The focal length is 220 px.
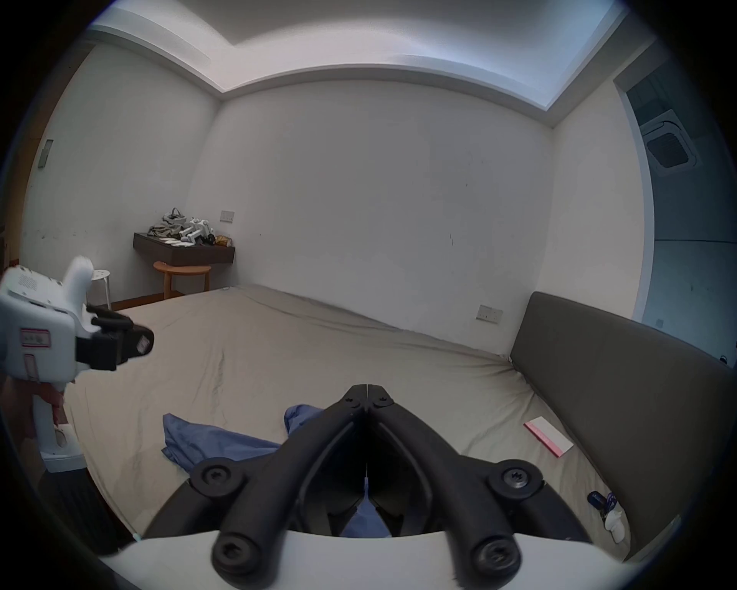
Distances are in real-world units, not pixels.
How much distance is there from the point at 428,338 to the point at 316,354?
2.527 ft

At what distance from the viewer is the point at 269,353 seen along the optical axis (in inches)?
29.54

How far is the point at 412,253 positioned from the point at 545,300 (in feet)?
2.922

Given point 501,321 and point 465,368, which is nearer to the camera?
point 465,368

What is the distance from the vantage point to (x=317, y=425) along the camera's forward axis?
0.073 m

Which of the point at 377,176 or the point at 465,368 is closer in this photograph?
the point at 465,368

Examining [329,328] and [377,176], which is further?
[377,176]

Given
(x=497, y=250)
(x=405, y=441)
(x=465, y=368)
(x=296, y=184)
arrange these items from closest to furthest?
1. (x=405, y=441)
2. (x=465, y=368)
3. (x=497, y=250)
4. (x=296, y=184)

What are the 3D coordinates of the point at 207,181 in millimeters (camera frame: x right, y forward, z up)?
(-1575, 1547, 1106)

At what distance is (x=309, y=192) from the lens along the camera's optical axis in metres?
1.405

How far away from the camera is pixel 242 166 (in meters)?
1.464

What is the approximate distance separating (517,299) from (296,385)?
141.5 centimetres

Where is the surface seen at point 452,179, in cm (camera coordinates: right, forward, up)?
(54.6, 122.5, 75.2)

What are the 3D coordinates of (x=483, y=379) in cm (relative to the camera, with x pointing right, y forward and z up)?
(56.8, 92.8, -41.6)

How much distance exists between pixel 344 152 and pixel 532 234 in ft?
4.664

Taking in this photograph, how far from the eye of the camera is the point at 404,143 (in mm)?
1237

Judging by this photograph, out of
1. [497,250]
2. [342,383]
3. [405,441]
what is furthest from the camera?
[497,250]

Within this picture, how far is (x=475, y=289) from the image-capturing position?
130.8cm

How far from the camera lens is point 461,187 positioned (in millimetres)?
1221

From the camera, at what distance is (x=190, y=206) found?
1.627 m

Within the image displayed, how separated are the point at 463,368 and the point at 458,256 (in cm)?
69.4

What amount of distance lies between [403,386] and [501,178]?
142.4 cm

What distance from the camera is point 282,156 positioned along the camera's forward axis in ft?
4.582
